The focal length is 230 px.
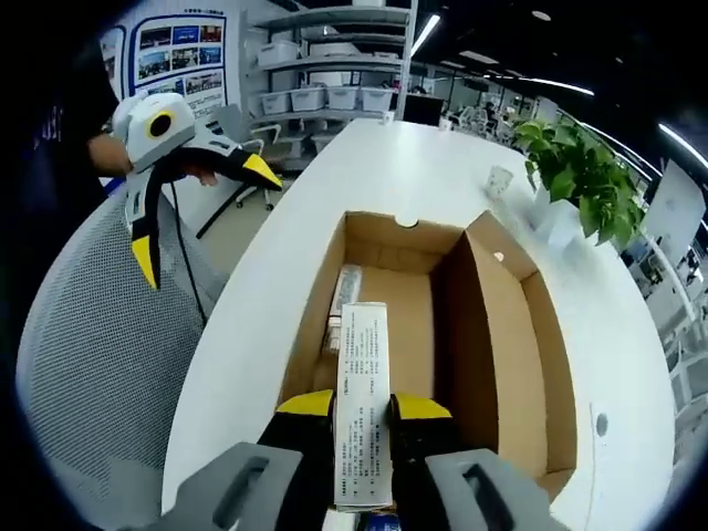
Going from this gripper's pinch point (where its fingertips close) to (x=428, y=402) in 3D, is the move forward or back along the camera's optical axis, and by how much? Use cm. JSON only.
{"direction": "back", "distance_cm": 3.1}

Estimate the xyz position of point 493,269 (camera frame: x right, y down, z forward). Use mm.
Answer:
(159, -19, 257)

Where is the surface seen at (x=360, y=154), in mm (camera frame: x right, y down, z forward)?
(-16, -421, 671)

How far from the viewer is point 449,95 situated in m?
4.249

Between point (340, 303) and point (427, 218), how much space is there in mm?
281

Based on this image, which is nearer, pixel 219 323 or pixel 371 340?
pixel 371 340

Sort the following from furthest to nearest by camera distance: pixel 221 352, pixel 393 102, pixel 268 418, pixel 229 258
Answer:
pixel 393 102, pixel 229 258, pixel 221 352, pixel 268 418

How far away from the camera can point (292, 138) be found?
77.20 inches

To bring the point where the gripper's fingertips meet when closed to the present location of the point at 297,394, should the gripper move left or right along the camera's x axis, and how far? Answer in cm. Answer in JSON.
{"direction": "left", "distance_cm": 6.5}

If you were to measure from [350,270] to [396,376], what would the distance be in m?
0.139

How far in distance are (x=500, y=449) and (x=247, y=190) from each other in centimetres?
227.0

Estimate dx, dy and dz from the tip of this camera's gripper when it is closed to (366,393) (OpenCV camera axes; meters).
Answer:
(-0.010, -0.002, -0.021)

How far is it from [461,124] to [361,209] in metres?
5.576

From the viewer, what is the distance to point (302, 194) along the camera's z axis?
0.473 metres

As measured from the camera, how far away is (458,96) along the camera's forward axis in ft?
13.929

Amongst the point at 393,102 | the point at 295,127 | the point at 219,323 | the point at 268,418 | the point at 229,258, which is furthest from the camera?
the point at 295,127

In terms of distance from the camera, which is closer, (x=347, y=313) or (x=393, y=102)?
(x=347, y=313)

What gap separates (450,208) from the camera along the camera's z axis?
1.562 feet

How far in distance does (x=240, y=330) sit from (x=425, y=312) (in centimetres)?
23.5

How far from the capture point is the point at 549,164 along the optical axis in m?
0.340

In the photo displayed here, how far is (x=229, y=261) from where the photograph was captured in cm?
142.7

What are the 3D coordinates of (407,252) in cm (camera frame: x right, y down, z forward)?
(5.7, -4.3, 30.8)

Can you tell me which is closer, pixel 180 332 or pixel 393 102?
pixel 180 332

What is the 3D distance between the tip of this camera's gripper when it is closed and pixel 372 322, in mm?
35

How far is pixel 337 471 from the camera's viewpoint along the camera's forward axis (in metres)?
0.086

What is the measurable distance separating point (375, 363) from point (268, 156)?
1.994 metres

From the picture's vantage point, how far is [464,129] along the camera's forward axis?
4073mm
